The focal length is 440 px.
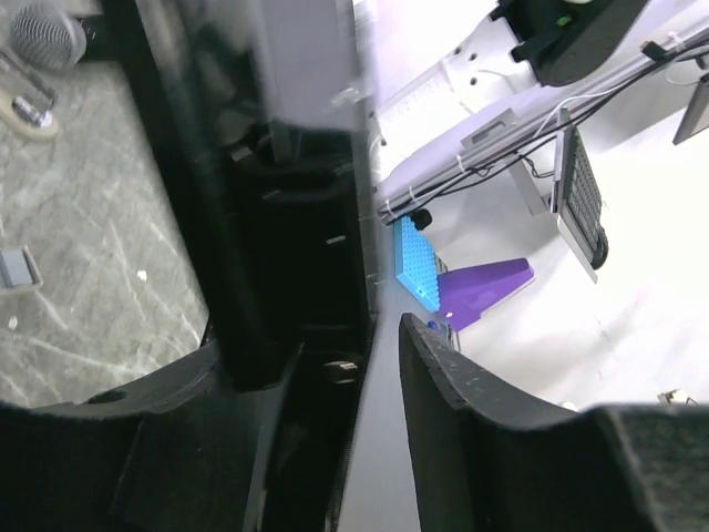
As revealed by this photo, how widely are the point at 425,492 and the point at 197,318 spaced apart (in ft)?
1.163

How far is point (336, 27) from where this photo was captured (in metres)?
0.063

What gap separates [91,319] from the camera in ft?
1.067

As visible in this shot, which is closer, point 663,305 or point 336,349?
point 336,349

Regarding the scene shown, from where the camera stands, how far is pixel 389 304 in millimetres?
741

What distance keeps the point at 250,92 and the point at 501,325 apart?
1.335 m

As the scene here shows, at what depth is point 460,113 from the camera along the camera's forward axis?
1.352ft

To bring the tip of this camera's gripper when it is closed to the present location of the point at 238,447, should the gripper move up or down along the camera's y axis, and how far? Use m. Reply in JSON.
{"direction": "down", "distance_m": 0.024}

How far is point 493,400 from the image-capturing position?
0.076 meters

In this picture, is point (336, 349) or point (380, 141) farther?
point (380, 141)

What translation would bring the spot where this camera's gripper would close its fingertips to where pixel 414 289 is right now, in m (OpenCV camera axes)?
(0.124, 0.022, 0.679)

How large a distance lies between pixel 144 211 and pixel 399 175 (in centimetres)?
52.4

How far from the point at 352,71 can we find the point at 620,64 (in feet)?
2.269

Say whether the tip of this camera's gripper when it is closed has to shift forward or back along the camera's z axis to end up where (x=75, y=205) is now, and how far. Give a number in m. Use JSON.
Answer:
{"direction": "forward", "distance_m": 0.205}

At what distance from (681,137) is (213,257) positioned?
94.0 centimetres

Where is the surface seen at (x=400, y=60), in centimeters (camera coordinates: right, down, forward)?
(7.7, -34.0, 70.5)

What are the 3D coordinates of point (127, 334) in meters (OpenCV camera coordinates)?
(-0.179, 0.052, 0.343)

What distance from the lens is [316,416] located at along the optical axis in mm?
99

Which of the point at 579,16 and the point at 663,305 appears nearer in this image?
the point at 579,16

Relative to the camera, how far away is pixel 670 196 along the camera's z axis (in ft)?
3.081

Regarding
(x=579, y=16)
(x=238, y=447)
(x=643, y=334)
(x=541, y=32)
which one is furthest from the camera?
(x=643, y=334)

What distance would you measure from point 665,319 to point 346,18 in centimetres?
143.4

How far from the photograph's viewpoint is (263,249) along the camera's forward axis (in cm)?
7.8

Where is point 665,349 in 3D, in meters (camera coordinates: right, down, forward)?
(0.928, 0.240, 1.274)

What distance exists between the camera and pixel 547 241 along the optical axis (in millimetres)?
1081

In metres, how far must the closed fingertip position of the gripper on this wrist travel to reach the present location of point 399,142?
0.325

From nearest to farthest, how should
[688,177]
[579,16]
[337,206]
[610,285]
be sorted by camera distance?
[337,206]
[579,16]
[688,177]
[610,285]
